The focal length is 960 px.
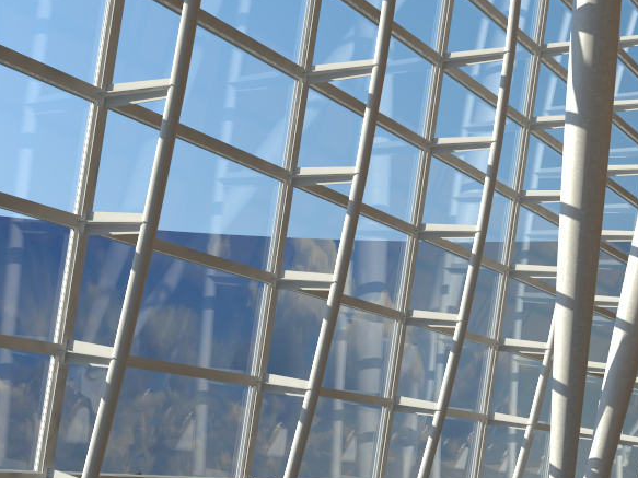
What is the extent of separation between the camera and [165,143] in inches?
307

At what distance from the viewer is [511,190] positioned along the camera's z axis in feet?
48.5

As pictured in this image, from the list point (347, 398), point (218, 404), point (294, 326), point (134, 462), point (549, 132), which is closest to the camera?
point (134, 462)

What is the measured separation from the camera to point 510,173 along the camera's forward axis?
14.9m

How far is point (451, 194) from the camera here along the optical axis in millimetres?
13504

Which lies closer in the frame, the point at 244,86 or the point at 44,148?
the point at 44,148

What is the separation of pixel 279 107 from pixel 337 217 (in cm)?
158

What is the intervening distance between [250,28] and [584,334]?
5.95 metres

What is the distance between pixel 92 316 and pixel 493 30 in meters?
8.16

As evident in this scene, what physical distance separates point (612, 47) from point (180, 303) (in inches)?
262

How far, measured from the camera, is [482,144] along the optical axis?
40.8 feet

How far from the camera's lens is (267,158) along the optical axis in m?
10.3

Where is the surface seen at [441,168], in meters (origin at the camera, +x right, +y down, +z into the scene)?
(1.61, -0.90, 13.26)

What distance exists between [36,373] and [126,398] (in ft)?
3.53

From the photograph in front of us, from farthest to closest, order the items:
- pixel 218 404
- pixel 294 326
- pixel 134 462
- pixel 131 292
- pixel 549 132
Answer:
pixel 549 132 > pixel 294 326 > pixel 218 404 > pixel 134 462 > pixel 131 292

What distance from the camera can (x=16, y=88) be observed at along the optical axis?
7.78 m

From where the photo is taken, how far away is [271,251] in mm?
10425

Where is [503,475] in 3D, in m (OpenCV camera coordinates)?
(2.90, 3.71, 15.14)

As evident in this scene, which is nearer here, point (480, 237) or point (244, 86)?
point (244, 86)

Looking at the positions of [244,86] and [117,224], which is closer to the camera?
[117,224]

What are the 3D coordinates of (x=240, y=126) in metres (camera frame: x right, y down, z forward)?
(-0.81, -1.13, 9.99)

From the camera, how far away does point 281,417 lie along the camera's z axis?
10614 mm

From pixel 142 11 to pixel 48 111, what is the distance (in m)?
1.45
